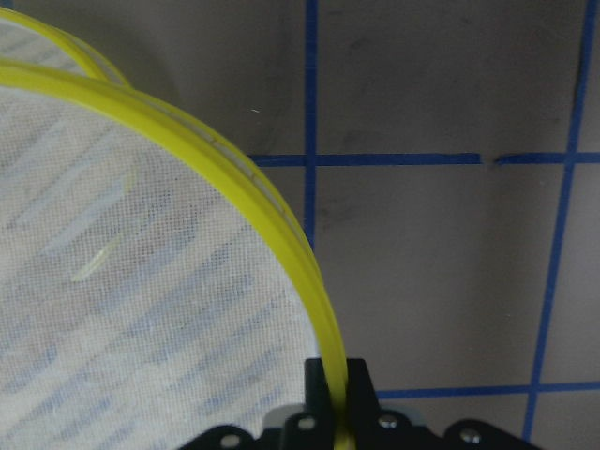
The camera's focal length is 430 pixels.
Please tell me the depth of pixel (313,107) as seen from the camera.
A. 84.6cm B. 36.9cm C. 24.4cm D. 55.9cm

B

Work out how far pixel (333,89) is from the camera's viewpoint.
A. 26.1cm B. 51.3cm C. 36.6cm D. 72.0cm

C

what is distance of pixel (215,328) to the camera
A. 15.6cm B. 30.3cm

A

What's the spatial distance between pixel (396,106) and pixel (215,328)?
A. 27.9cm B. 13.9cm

A

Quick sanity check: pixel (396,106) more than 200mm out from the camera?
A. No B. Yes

B

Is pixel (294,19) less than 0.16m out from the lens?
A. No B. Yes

A

